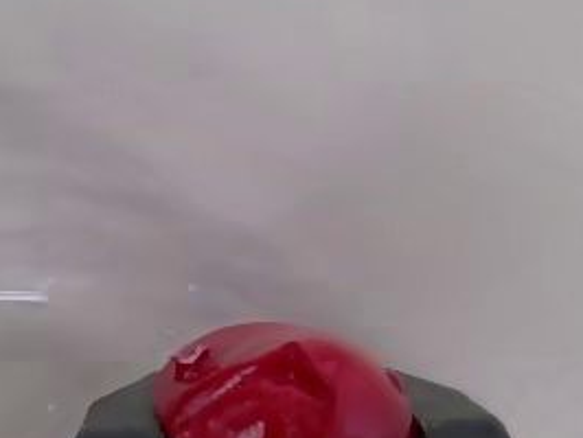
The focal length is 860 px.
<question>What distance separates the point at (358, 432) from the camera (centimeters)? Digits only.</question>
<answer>7.1</answer>
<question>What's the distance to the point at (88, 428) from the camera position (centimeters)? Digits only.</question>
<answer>7.4</answer>
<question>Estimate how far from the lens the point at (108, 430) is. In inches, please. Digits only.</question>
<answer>2.8</answer>
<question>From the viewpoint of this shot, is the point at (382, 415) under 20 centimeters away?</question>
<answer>yes</answer>
